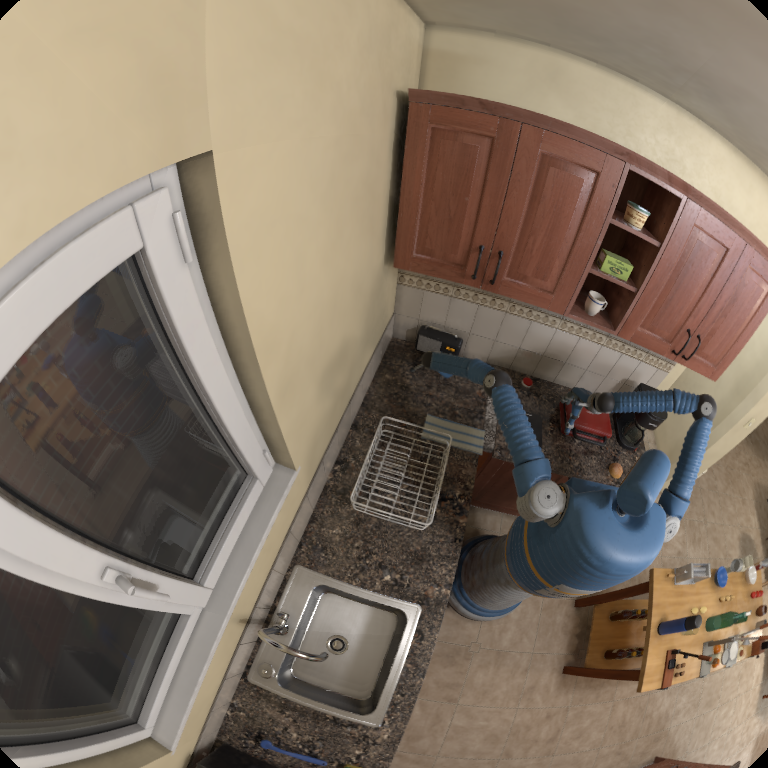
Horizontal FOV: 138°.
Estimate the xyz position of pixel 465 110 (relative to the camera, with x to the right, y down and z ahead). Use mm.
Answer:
(250, -838, 702)

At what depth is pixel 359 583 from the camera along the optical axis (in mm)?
1033

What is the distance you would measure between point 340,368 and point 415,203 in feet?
2.12

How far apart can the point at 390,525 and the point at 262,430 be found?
0.69 metres

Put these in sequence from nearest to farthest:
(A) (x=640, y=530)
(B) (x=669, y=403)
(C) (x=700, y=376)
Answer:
1. (A) (x=640, y=530)
2. (B) (x=669, y=403)
3. (C) (x=700, y=376)

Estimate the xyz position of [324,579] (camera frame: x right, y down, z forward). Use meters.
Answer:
(-0.223, 0.734, 1.029)

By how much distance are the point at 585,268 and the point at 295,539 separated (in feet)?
4.80

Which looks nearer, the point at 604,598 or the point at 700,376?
the point at 604,598

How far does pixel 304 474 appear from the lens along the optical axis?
1022 millimetres

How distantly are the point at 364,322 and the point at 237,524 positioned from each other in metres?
0.86

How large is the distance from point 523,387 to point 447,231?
3.401 ft

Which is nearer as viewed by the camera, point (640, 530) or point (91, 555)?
point (91, 555)

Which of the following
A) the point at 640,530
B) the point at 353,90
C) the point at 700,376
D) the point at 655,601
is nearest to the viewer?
the point at 353,90

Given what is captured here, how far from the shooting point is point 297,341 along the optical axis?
716mm

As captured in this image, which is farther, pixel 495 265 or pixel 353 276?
pixel 495 265

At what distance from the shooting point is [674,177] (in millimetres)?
553

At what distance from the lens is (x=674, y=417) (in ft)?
7.74

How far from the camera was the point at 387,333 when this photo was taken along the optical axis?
5.759 feet

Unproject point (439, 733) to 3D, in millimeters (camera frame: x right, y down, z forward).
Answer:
(340, 2142, 1079)

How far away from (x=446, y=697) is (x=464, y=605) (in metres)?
0.69

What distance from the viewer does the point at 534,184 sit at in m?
0.81

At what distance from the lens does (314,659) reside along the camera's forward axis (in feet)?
2.00

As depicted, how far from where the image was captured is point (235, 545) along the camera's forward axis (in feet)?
2.50
